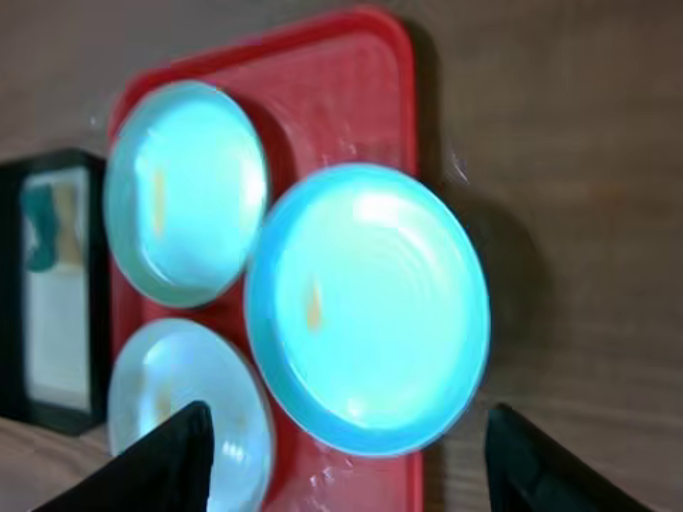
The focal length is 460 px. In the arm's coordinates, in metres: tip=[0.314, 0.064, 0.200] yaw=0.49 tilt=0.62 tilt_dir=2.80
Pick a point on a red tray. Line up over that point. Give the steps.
Red tray: at (316, 78)
Spot straight below the gripper: (491, 321)
Offset right in the picture ≈ -0.129 m
Offset up in the picture ≈ 0.168 m
Picture right, in the arm's axes = (cos(yaw), sin(yaw)) = (cos(0.49), sin(0.49)) = (0.882, 0.471)
Picture up, in the arm's axes = (-sin(yaw), cos(yaw)) = (-0.471, 0.882)
Move = offset right × picture right + offset up × picture up = -0.129 × (0.882, 0.471) + 0.168 × (-0.471, 0.882) = (-0.193, 0.087) m
Target = tip + move = (0.314, 0.064) + (-0.193, 0.087) = (0.121, 0.151) m
Length of the move = √((-0.193)² + 0.087²) = 0.212 m
Lined up to begin with (within 0.02 m)? 0.212 ≥ 0.02, so no
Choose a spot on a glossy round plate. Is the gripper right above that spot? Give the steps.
Glossy round plate: at (367, 297)
Spot straight below the gripper: (491, 321)
Offset right in the picture ≈ -0.085 m
Offset up in the picture ≈ 0.009 m
Picture right, in the arm's axes = (cos(yaw), sin(yaw)) = (cos(0.49), sin(0.49)) = (0.882, 0.471)
Picture up, in the arm's axes = (-sin(yaw), cos(yaw)) = (-0.471, 0.882)
Move = offset right × picture right + offset up × picture up = -0.085 × (0.882, 0.471) + 0.009 × (-0.471, 0.882) = (-0.079, -0.032) m
Target = tip + move = (0.314, 0.064) + (-0.079, -0.032) = (0.235, 0.032) m
Length of the move = √((-0.079)² + (-0.032)²) = 0.085 m
Lined up (within 0.02 m)? 0.085 ≥ 0.02, so no
